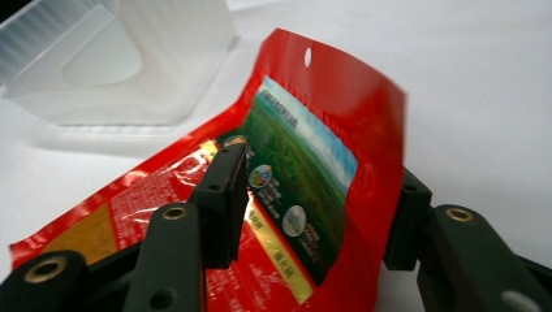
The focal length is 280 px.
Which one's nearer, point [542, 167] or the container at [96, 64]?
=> point [542, 167]
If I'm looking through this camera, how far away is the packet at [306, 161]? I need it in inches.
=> 5.1
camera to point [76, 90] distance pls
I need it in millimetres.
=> 215
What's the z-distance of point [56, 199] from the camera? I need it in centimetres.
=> 22.8
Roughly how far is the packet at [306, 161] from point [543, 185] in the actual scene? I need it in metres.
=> 0.093
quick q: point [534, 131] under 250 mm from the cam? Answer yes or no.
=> Yes.
